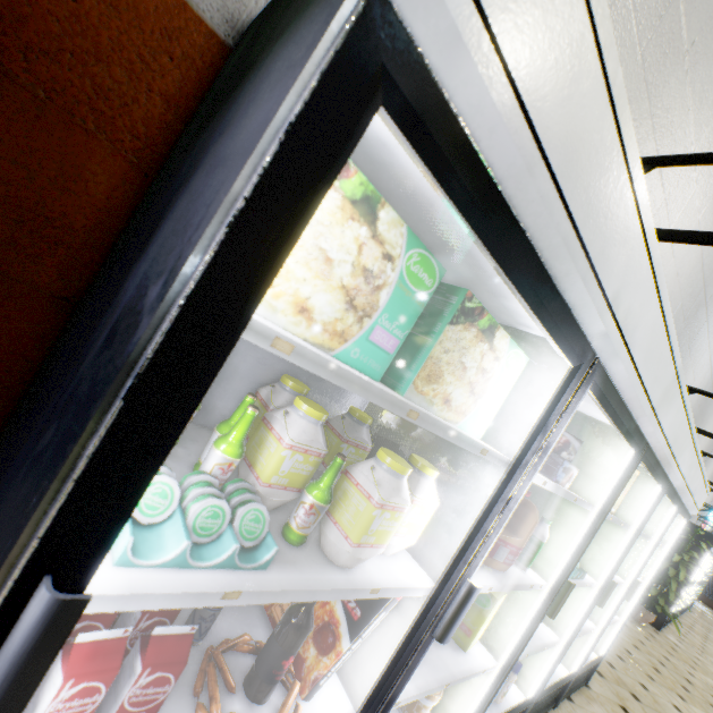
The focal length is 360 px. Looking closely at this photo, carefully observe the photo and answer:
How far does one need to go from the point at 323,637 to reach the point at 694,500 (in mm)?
3722

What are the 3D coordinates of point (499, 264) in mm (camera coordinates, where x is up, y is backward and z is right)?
(168, -661, 261)

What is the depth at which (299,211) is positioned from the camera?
0.42m

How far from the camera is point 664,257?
11.0 feet

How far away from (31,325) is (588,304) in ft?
4.92

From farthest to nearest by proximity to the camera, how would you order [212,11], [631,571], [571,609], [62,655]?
[631,571]
[571,609]
[212,11]
[62,655]

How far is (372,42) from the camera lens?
1.32 feet

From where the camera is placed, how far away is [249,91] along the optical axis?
573 mm

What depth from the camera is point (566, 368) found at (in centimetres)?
106

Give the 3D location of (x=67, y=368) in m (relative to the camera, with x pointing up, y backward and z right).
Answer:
(-0.02, -0.69, -0.55)

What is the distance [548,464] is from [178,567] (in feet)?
4.86

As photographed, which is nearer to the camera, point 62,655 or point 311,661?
point 62,655

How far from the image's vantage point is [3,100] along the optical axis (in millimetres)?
871

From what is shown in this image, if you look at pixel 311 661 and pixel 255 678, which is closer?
pixel 255 678

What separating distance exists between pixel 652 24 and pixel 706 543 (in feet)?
31.7

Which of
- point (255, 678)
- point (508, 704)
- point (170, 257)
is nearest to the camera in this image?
point (170, 257)

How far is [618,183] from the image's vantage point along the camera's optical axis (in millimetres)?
739

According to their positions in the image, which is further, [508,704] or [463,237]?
[508,704]

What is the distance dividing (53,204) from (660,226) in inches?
160

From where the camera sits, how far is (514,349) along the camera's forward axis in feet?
3.39

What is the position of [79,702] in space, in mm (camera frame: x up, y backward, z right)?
(-603, -635, -482)

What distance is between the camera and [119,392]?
0.40 meters

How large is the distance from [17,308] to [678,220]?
4558mm
